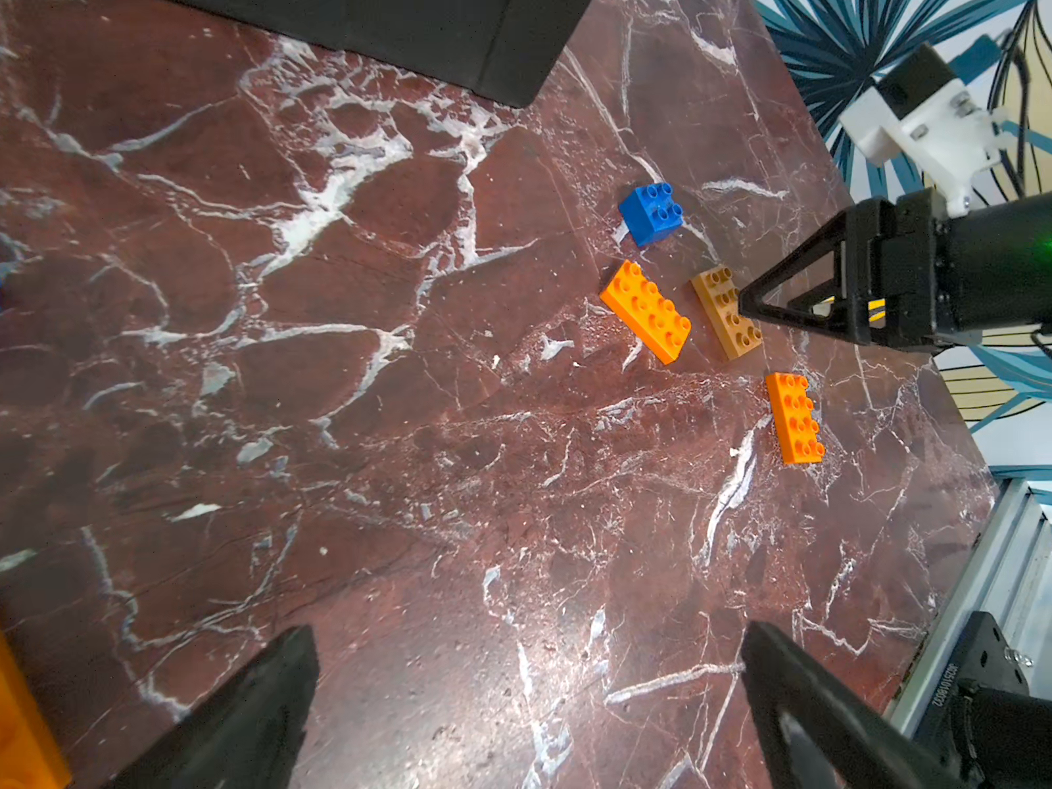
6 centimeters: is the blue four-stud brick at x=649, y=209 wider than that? Nope.
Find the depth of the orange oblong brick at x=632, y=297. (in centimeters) 28.7
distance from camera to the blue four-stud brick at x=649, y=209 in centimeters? 30.2
